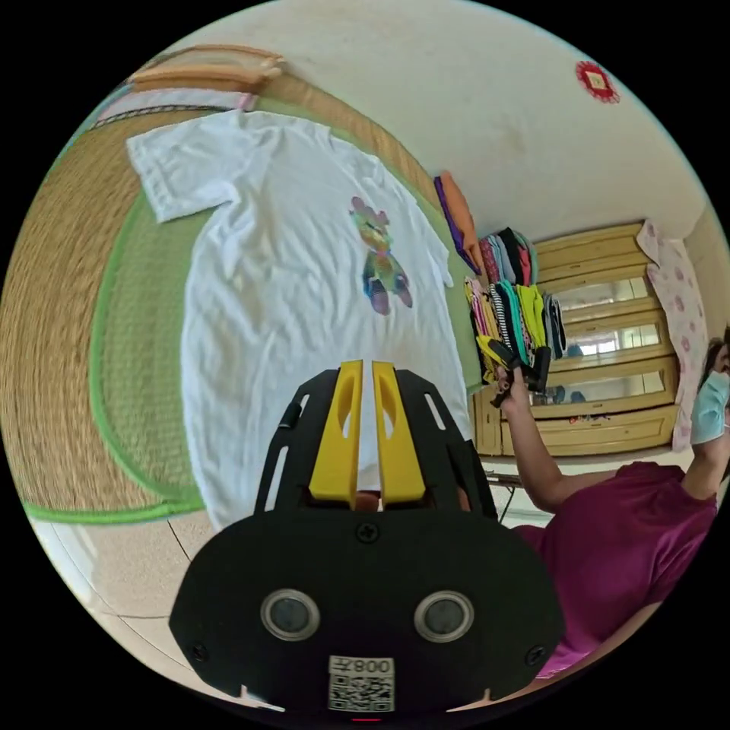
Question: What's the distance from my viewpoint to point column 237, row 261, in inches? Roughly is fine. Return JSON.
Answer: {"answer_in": 8}

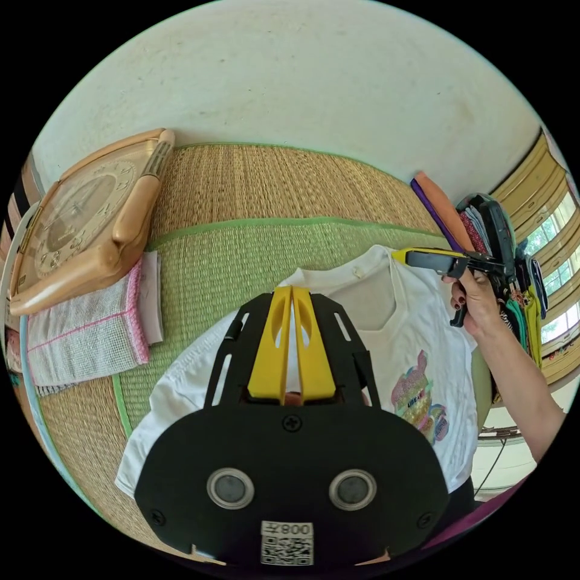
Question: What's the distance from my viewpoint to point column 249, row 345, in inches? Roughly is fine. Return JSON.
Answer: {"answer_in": 3}

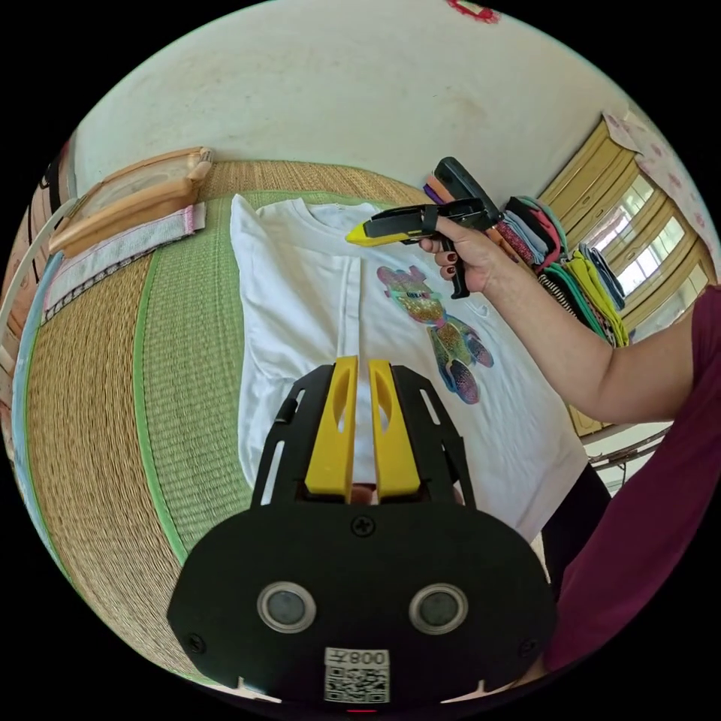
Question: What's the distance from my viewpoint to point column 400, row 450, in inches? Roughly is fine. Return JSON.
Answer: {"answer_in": 3}

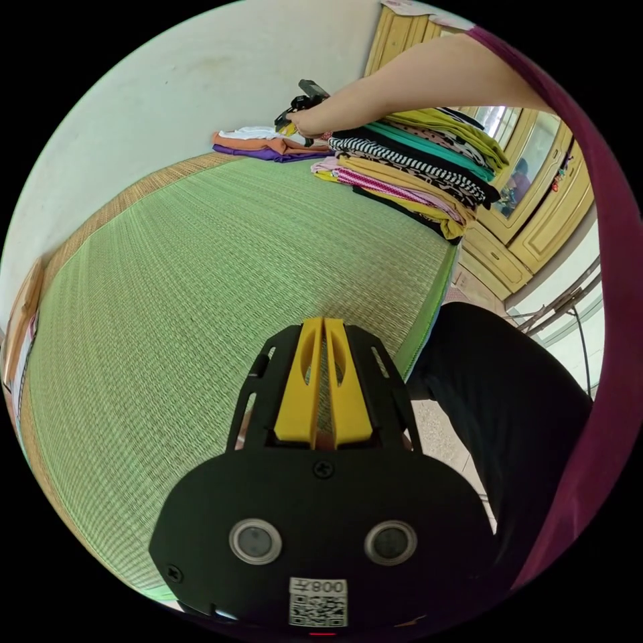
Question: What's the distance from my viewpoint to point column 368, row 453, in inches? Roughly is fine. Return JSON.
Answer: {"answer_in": 2}

